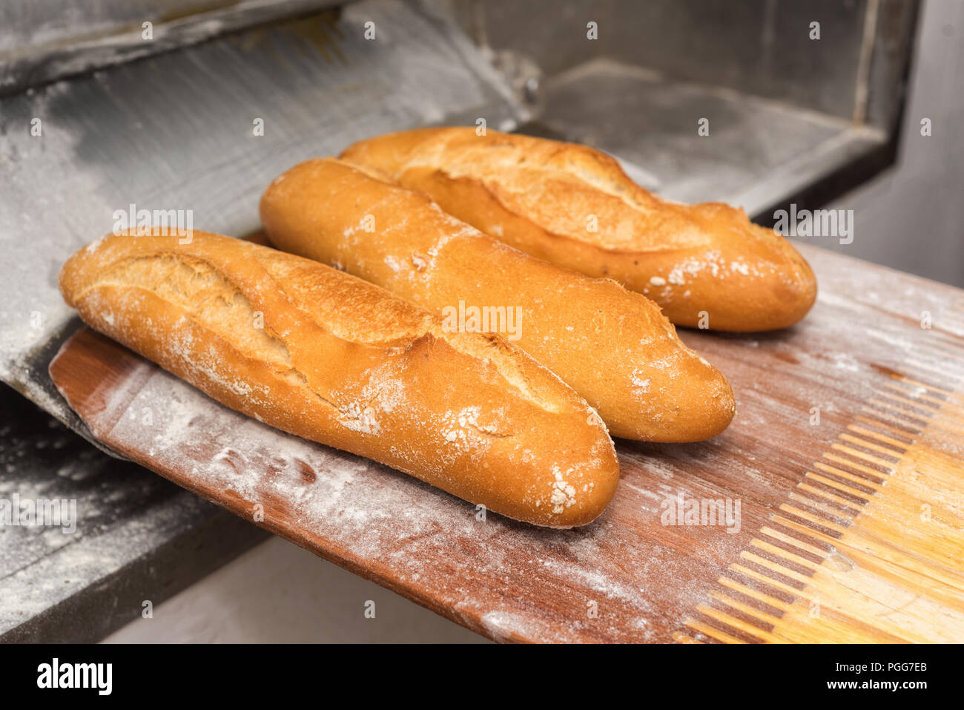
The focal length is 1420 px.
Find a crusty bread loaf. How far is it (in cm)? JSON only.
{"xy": [353, 370], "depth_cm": 69.6}
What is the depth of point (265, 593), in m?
0.870
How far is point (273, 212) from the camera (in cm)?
83.9
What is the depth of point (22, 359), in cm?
76.8
